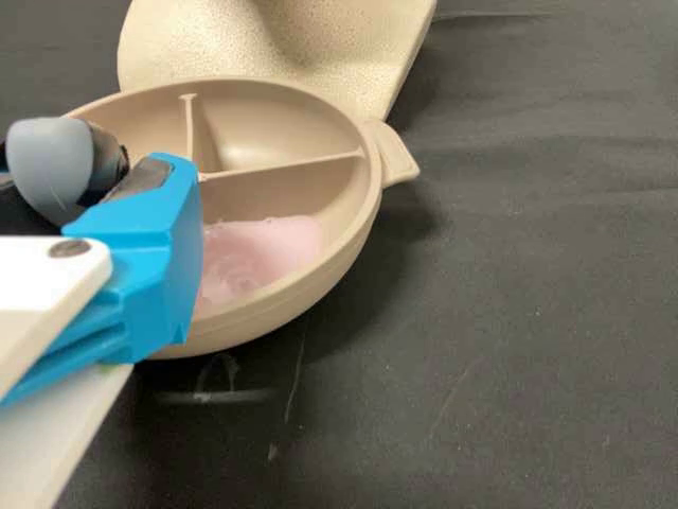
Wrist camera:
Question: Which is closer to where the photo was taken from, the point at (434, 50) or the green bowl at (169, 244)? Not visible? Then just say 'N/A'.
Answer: N/A

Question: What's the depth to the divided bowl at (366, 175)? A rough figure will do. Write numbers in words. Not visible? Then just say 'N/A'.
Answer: Twenty-one centimetres.

